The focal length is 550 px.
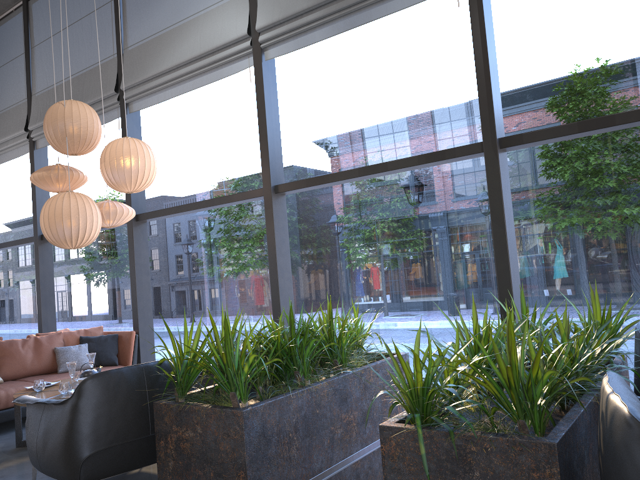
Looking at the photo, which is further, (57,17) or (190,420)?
(57,17)

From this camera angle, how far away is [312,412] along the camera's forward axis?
10.5 ft

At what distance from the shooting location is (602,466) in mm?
1791

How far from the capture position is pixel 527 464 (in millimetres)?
1952

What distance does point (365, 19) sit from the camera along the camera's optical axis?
451cm

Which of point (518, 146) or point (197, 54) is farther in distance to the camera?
point (197, 54)

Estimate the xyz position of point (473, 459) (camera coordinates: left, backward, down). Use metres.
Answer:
(-0.57, -2.07, 0.82)

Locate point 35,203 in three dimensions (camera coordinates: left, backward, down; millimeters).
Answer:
(3824, -7461, -492)

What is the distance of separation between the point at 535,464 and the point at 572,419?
1.07 feet

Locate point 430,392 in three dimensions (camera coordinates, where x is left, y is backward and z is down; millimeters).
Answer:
(-442, -2219, 612)

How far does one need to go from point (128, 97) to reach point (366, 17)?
311cm

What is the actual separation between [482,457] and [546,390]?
16.1 inches

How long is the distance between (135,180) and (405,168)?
87.8 inches

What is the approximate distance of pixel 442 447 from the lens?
214cm

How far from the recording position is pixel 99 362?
5910 mm

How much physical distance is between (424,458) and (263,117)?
146 inches

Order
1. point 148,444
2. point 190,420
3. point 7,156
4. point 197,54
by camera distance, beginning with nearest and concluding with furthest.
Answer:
point 190,420 < point 148,444 < point 197,54 < point 7,156

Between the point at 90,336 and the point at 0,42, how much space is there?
16.1 feet

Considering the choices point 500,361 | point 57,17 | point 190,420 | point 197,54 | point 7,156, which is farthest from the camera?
point 7,156

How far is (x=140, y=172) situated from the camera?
4.62 m

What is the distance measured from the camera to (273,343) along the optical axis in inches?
133

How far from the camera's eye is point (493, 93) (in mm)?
3893
